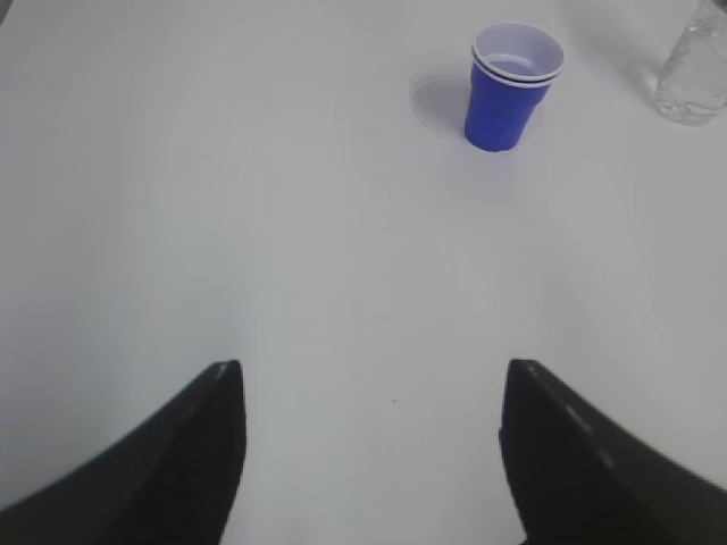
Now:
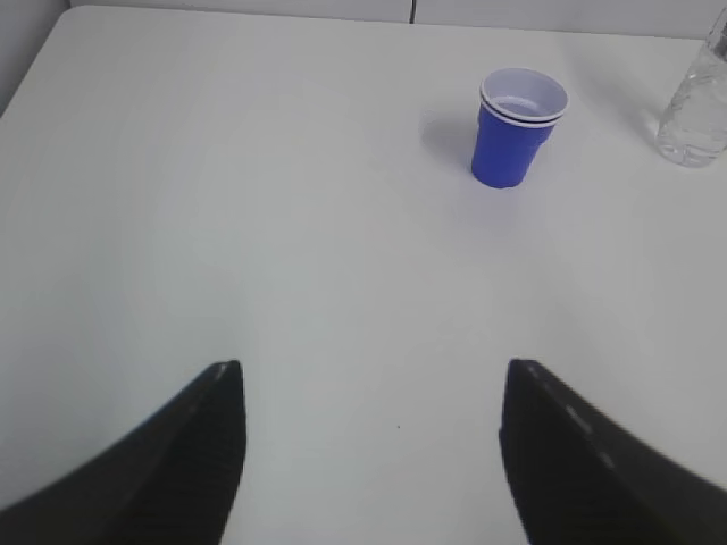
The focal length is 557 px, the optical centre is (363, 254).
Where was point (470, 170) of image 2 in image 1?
[464, 134]
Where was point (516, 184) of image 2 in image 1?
[511, 147]
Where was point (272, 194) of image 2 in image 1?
[258, 164]
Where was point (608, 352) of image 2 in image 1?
[605, 319]
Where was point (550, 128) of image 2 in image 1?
[545, 88]
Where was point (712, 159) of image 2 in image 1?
[712, 116]
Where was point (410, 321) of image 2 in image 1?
[404, 293]
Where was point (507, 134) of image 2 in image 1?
[501, 95]
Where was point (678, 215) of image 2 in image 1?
[676, 175]
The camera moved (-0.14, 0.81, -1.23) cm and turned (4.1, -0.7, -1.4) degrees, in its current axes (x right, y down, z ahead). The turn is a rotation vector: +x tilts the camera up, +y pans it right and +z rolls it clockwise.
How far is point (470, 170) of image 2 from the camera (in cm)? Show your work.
Same point in image 1: (464, 134)
Lens distortion: small
Corrected for the turn = (464, 134) rotated by (-4.1, 0.7, 1.4) degrees = (472, 177)
Shift in y = 177 − 170 = 7 px, too small to triangulate
Depth by eye ≈ 53.0 cm
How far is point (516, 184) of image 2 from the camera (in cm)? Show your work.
Same point in image 1: (511, 147)
Lens distortion: small
Corrected for the turn = (511, 147) rotated by (-4.1, 0.7, 1.4) degrees = (519, 191)
Shift in y = 191 − 184 = 7 px, too small to triangulate
Depth by eye ≈ 52.0 cm
